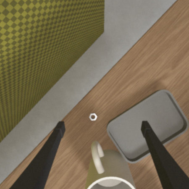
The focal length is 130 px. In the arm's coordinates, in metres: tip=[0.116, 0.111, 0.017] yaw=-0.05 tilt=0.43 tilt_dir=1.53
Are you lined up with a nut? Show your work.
Nut: pixel (92, 119)
Spot straight below the gripper: (103, 114)
Gap right in the image ~ -0.019 m
Gap up in the image ~ -0.008 m
Image right, in the arm's axes = (cos(yaw), sin(yaw)) = (cos(-0.05), sin(-0.05)) = (0.999, -0.050)
Image up, in the arm's axes = (-sin(yaw), cos(yaw)) = (0.050, 0.999)
Move = gap right * image right + gap up * image up = -0.019 * (0.999, -0.050) + (-0.008) * (0.050, 0.999) = (-0.019, -0.007) m
Goal = tip + move = (0.116, 0.111) + (-0.019, -0.007) = (0.097, 0.104) m
Distance to move = sqrt((-0.019)**2 + (-0.007)**2) = 0.02025 m
Lined up (within 0.02 m)? 0.02025 >= 0.02, so no
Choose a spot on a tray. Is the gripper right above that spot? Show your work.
Tray: pixel (158, 119)
Spot straight below the gripper: (103, 114)
Gap right in the image ~ 0.106 m
Gap up in the image ~ -0.009 m
Image right, in the arm's axes = (cos(yaw), sin(yaw)) = (cos(-0.05), sin(-0.05)) = (0.999, -0.050)
Image up, in the arm's axes = (-sin(yaw), cos(yaw)) = (0.050, 0.999)
Move = gap right * image right + gap up * image up = 0.106 * (0.999, -0.050) + (-0.009) * (0.050, 0.999) = (0.105, -0.014) m
Goal = tip + move = (0.116, 0.111) + (0.105, -0.014) = (0.221, 0.097) m
Distance to move = sqrt(0.105**2 + (-0.014)**2) = 0.106 m
Lined up (within 0.02 m)? 0.106 >= 0.02, so no
